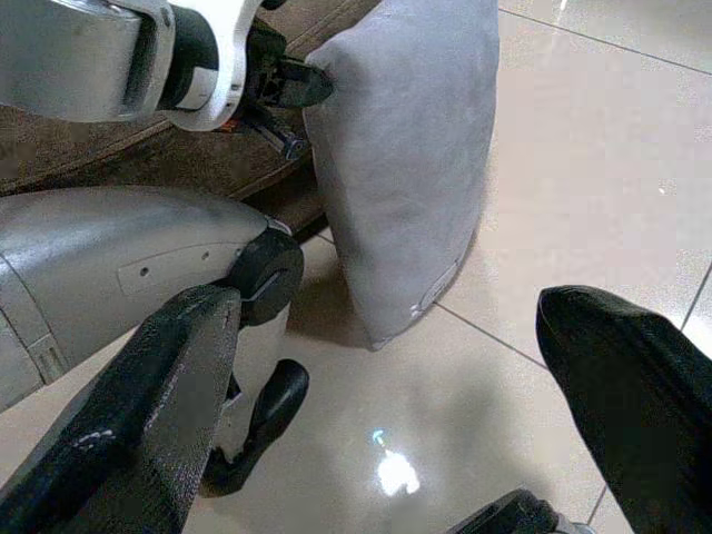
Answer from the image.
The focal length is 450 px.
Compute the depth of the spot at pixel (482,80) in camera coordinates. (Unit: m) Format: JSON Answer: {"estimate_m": 0.413}
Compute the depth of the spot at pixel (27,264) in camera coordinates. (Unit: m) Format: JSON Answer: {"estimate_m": 0.210}
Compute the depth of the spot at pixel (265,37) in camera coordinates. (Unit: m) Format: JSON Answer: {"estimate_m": 0.233}
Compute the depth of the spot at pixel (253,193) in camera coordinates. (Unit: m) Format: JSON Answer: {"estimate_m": 0.492}
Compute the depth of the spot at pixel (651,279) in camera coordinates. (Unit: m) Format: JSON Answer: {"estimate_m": 0.612}
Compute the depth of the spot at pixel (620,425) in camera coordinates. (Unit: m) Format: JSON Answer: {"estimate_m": 0.076}
